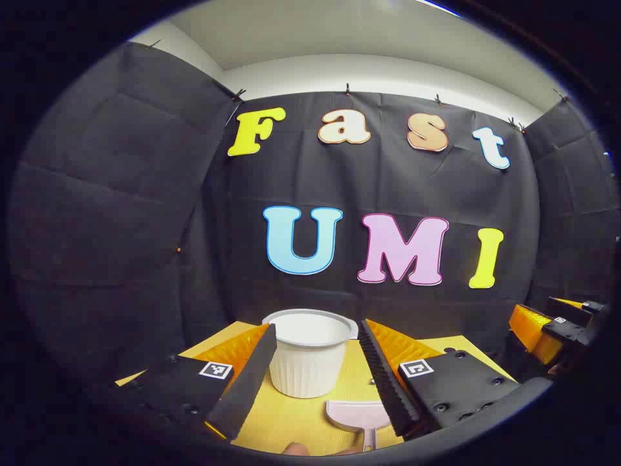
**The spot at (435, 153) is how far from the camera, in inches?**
27 inches

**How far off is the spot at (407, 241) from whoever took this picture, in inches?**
28 inches

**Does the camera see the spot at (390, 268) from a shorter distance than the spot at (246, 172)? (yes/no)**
yes

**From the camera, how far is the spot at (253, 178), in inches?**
34 inches

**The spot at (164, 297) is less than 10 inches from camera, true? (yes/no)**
no

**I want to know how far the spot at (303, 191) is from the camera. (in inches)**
32 inches

